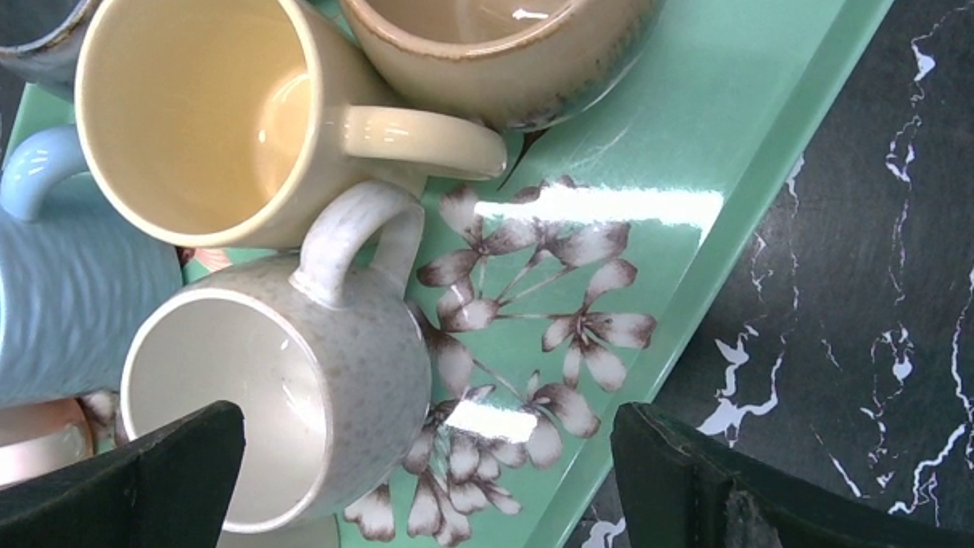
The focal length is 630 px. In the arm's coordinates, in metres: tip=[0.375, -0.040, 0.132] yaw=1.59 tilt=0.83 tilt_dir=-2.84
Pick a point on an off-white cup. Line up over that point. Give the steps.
Off-white cup: at (283, 400)
Spot straight below the gripper: (514, 357)
Error right in the picture ≈ -0.097 m
Error up in the picture ≈ -0.021 m
Picture right, in the arm's axes = (cos(yaw), sin(yaw)) = (cos(1.59), sin(1.59)) = (-0.019, 1.000)
Picture up, in the arm's axes = (-sin(yaw), cos(yaw)) = (-1.000, -0.019)
Move = error right × picture right + error up × picture up = -0.097 × (-0.019, 1.000) + (-0.021) × (-1.000, -0.019) = (0.023, -0.097) m
Goal = tip + move = (0.375, -0.040) + (0.023, -0.097) = (0.398, -0.137) m
Length of the move = √(0.023² + (-0.097)²) = 0.100 m
Already lined up (within 0.02 m)? 0.100 ≥ 0.02, so no
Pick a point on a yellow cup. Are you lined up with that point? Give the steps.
Yellow cup: at (203, 103)
Spot straight below the gripper: (514, 357)
Error right in the picture ≈ -0.103 m
Error up in the picture ≈ 0.094 m
Picture right, in the arm's axes = (cos(yaw), sin(yaw)) = (cos(1.59), sin(1.59)) = (-0.019, 1.000)
Picture up, in the arm's axes = (-sin(yaw), cos(yaw)) = (-1.000, -0.019)
Move = error right × picture right + error up × picture up = -0.103 × (-0.019, 1.000) + 0.094 × (-1.000, -0.019) = (-0.092, -0.105) m
Goal = tip + move = (0.375, -0.040) + (-0.092, -0.105) = (0.283, -0.145) m
Length of the move = √((-0.092)² + (-0.105)²) = 0.140 m
Lined up (within 0.02 m)? 0.140 ≥ 0.02, so no
